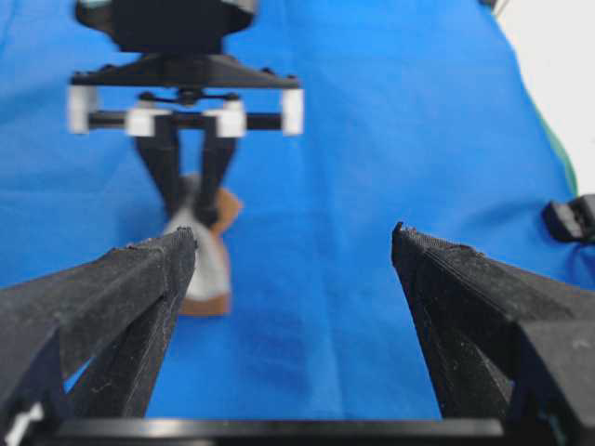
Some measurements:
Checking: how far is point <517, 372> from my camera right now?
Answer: 91mm.
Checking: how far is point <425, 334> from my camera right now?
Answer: 140mm.
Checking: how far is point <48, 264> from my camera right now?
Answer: 405mm.
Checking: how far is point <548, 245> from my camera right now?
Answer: 463mm.
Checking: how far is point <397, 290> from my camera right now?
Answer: 420mm.
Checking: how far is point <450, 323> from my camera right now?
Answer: 137mm.
